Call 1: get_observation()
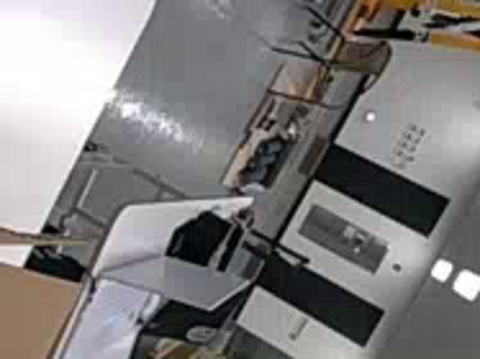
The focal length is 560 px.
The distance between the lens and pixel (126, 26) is 53 cm.
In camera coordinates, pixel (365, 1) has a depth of 601 cm.
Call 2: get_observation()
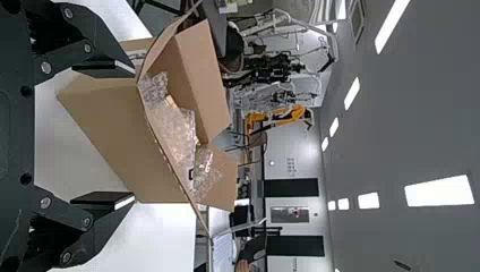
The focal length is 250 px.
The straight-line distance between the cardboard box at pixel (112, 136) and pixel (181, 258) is 42 cm.
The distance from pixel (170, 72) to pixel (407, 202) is 401 cm.
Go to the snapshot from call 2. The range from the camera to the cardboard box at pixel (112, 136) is 33 cm.
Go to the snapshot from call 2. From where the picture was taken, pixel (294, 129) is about 860 cm away.
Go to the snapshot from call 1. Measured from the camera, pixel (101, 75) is 53 cm away.
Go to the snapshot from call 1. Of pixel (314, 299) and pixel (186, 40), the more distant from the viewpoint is pixel (314, 299).
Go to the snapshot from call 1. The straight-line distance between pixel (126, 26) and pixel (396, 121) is 1001 cm.
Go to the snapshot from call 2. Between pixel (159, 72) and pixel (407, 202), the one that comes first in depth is pixel (159, 72).
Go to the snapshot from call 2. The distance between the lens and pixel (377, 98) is 425 cm.
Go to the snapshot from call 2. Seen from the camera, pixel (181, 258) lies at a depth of 61 cm.
